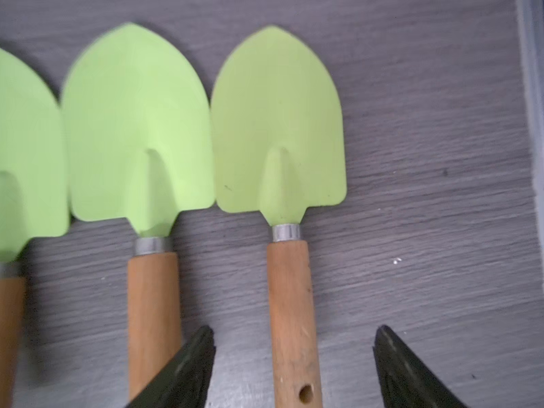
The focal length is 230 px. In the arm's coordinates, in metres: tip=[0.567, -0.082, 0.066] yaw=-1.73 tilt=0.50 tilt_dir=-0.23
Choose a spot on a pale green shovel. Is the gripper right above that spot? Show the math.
Pale green shovel: at (279, 124)
Spot straight below the gripper: (298, 315)
Gap right in the picture ≈ -0.011 m
Gap up in the picture ≈ 0.096 m
Picture right, in the arm's axes = (cos(yaw), sin(yaw)) = (cos(-1.73), sin(-1.73)) = (-0.159, -0.987)
Picture up, in the arm's axes = (-sin(yaw), cos(yaw)) = (0.987, -0.159)
Move = gap right × picture right + gap up × picture up = -0.011 × (-0.159, -0.987) + 0.096 × (0.987, -0.159) = (0.097, -0.004) m
New position = tip + move = (0.567, -0.082) + (0.097, -0.004) = (0.664, -0.086) m
Distance to move = √(0.097² + (-0.004)²) = 0.097 m
Lined up (within 0.02 m)? 0.097 ≥ 0.02, so no
